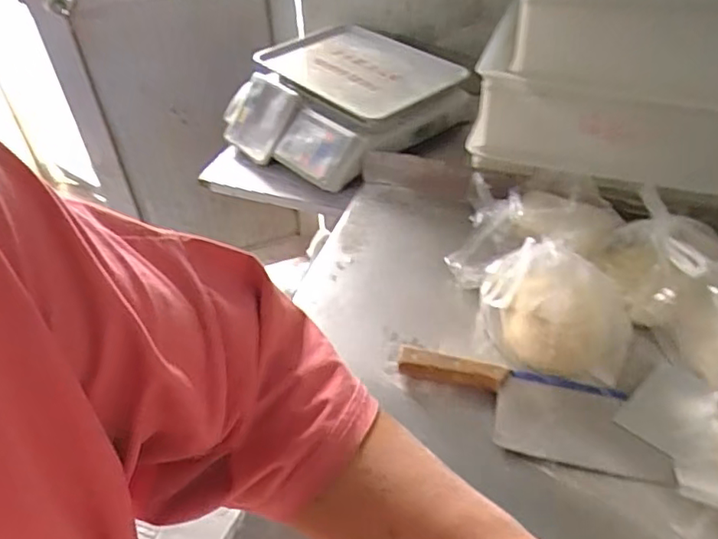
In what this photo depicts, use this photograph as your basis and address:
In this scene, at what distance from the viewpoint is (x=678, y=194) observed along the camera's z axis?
2.478 ft

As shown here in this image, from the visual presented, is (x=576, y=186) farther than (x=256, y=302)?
Yes

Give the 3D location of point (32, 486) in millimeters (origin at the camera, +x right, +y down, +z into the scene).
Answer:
(-116, 77, 210)

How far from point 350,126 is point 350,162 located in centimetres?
9.0

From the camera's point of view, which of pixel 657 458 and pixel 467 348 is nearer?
pixel 657 458

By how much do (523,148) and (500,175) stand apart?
0.05 metres

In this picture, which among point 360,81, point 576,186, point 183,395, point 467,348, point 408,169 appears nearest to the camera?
point 183,395

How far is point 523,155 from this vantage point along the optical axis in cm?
82.4

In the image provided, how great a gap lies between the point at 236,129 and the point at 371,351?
54.8 cm

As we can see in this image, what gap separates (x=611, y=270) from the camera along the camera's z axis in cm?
72.2

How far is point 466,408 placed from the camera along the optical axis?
60.5 centimetres

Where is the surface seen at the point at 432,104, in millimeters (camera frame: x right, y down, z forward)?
(116, -258, 927)

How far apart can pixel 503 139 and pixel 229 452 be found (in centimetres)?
62.8

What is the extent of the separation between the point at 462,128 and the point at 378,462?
0.74 meters

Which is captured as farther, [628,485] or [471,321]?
[471,321]

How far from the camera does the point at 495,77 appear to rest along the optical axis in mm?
746

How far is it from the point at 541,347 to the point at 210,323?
0.42m

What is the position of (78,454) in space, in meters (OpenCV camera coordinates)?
(-0.111, 0.073, 0.234)

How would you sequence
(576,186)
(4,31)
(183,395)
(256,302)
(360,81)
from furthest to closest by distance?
(4,31)
(360,81)
(576,186)
(256,302)
(183,395)

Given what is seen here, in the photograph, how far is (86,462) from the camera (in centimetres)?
23.9

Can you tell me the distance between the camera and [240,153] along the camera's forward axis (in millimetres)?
1021

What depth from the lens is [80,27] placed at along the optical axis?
4.110ft

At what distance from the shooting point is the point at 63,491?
225mm
